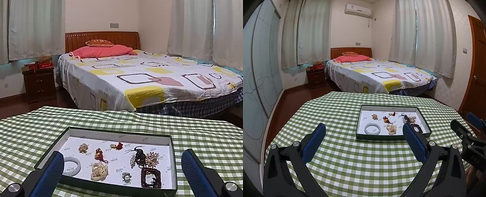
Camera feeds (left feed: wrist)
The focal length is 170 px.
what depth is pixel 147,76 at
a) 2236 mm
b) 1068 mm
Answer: b
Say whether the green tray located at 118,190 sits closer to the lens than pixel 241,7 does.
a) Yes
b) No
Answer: a
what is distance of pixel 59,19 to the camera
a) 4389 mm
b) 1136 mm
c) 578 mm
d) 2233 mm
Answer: d
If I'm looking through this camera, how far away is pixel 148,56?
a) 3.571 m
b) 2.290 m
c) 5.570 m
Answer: b
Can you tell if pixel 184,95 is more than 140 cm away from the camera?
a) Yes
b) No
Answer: b
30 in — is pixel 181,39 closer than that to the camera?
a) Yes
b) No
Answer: b
